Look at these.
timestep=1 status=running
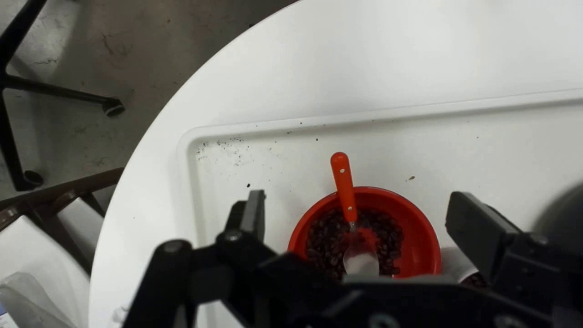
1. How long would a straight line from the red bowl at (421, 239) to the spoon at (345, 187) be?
10.1 centimeters.
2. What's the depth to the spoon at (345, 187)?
32.4 centimeters.
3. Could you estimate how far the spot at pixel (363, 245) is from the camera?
37.6 centimeters.
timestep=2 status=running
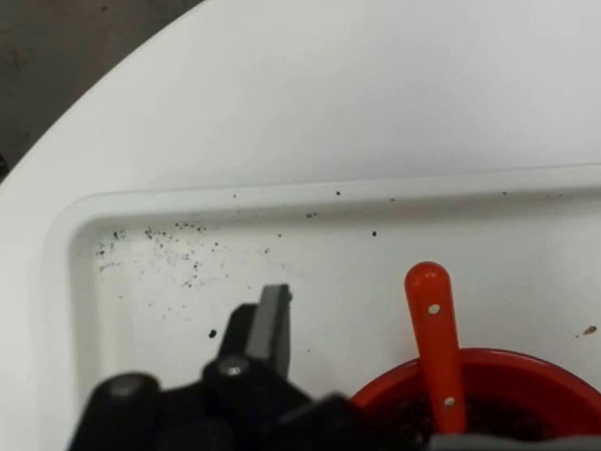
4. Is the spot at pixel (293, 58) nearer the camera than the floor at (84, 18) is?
Yes.
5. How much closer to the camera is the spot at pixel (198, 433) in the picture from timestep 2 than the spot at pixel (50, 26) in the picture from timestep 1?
101.0 centimeters.
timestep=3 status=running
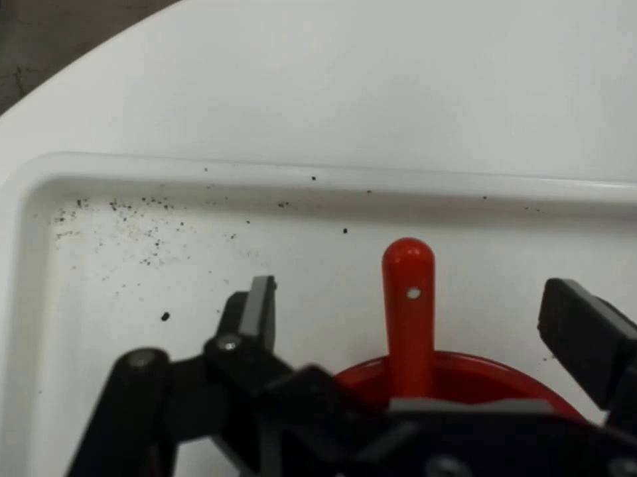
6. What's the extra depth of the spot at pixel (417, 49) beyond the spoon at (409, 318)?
10.6 centimeters.
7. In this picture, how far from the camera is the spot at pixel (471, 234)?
25.4 centimeters.
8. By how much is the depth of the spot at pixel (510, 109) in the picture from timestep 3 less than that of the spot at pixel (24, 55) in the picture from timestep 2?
83.9 centimeters.
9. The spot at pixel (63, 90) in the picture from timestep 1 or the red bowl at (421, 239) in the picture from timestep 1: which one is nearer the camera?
The red bowl at (421, 239) in the picture from timestep 1.
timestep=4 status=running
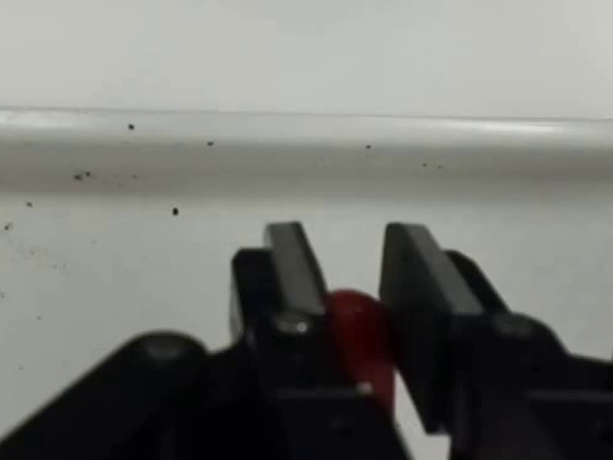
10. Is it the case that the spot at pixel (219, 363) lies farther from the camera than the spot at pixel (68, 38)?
No.
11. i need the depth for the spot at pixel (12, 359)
27.3 centimeters.
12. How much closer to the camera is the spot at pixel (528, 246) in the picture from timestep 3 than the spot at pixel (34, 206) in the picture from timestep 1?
43.3 centimeters.
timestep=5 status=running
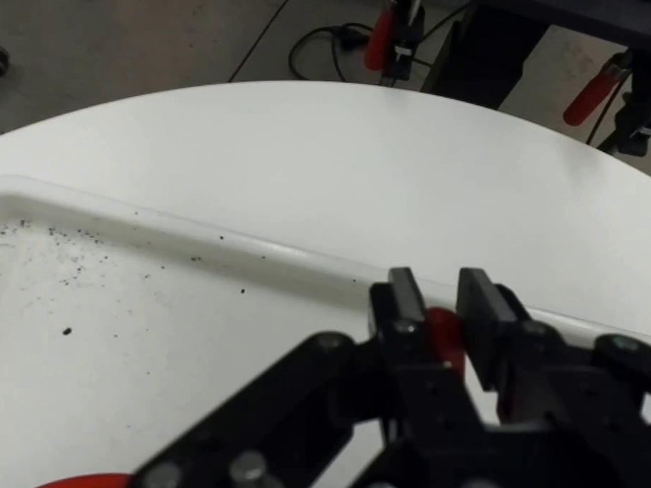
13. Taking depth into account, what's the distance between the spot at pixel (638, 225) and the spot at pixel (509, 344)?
32.4 centimeters.
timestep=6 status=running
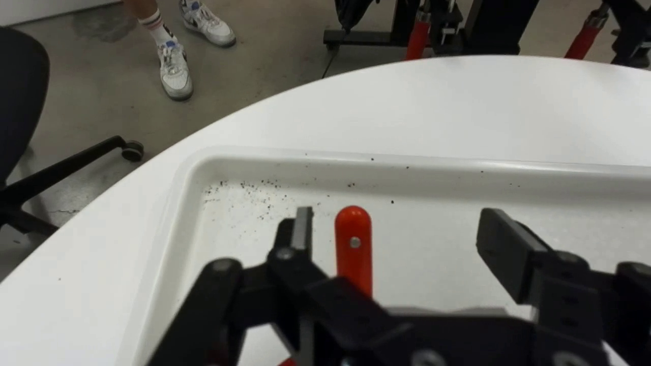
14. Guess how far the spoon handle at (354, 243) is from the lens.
16.5 centimeters.
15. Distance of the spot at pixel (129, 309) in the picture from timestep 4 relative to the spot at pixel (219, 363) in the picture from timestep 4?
17.4 centimeters.
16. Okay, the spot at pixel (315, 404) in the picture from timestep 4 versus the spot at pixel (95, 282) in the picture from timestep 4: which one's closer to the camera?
The spot at pixel (315, 404) in the picture from timestep 4.
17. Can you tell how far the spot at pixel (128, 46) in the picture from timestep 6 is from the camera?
156.4 centimeters.
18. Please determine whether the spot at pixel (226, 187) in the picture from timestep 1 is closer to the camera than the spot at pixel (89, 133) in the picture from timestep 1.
Yes.
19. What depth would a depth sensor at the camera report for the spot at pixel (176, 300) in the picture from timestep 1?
8.5 centimeters.
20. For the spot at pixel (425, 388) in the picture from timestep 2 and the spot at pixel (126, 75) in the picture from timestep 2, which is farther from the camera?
The spot at pixel (126, 75) in the picture from timestep 2.
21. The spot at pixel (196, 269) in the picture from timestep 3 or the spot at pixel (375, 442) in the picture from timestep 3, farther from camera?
The spot at pixel (196, 269) in the picture from timestep 3.
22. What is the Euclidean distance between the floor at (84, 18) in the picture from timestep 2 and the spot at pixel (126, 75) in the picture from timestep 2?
87.9 centimeters.
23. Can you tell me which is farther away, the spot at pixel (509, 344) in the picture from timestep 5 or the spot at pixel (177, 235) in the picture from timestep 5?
The spot at pixel (177, 235) in the picture from timestep 5.
